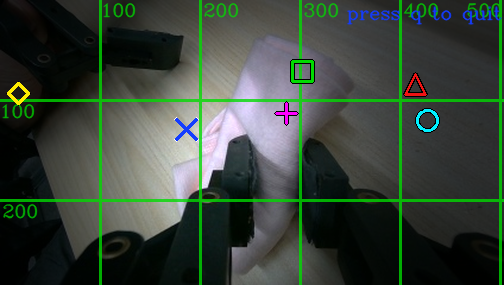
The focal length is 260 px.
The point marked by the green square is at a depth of 80 millimeters.
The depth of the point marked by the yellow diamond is 172 millimeters.
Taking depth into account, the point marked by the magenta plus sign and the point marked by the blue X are 81 millimeters apart.
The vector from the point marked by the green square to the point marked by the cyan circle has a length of 59 millimeters.
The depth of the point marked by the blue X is 148 millimeters.
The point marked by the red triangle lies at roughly 106 millimeters from the camera.
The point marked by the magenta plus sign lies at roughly 82 millimeters from the camera.
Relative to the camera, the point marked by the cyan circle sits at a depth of 101 millimeters.
